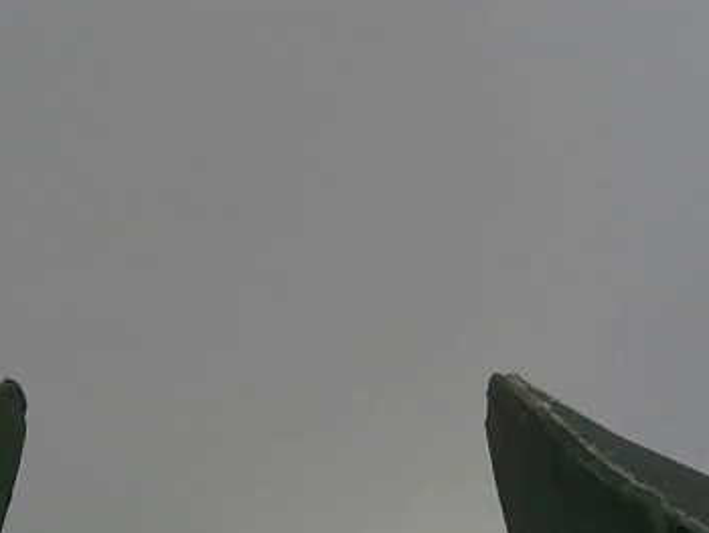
Prompt: What's the distance from my viewpoint to the point at (643, 213)?
Response: 26.0 inches

Prompt: What's farther from the viewpoint: the point at (357, 3) or the point at (651, 110)?
Response: The point at (651, 110)

Prompt: Estimate how far from the lens the point at (394, 122) is.
Response: 20.0 inches

Prompt: delta depth the point at (470, 367) vs the point at (292, 33)?
Response: 7.8 inches

